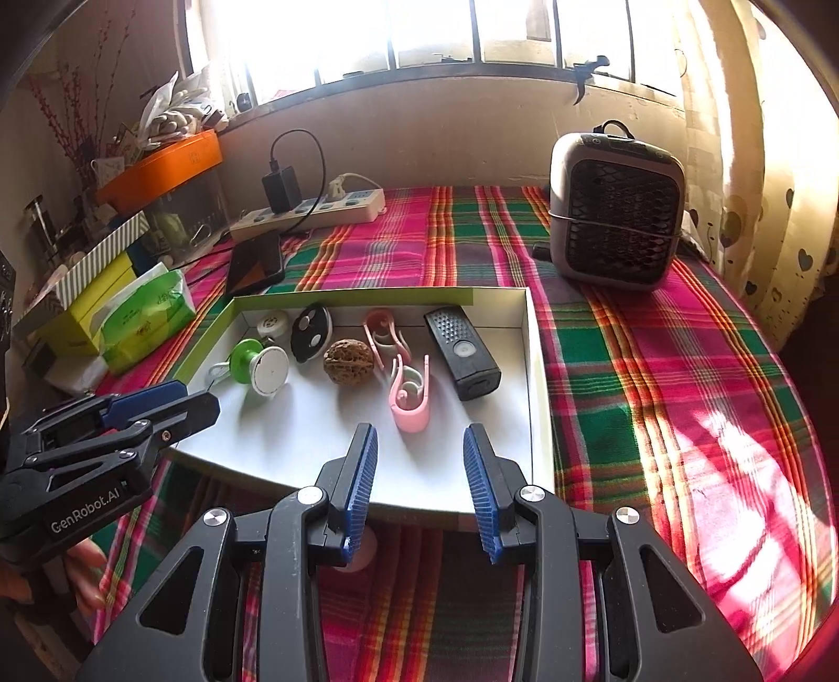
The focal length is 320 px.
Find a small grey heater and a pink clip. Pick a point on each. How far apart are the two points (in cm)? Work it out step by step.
Small grey heater: pixel (616, 190), depth ≈ 18.8 cm
Pink clip: pixel (409, 387), depth ≈ 18.6 cm
Gap across the image ≈ 21.1 cm
Depth gap = 18.8 - 18.6 = 0.2 cm
Distance = sqrt(gap across the image^2 + depth gap^2) = sqrt(21.1^2 + 0.2^2) = 21.1 cm
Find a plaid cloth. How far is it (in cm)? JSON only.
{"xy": [680, 420], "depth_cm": 15.4}
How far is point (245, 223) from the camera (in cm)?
44.5
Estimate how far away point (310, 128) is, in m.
0.461
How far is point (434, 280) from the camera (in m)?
0.285
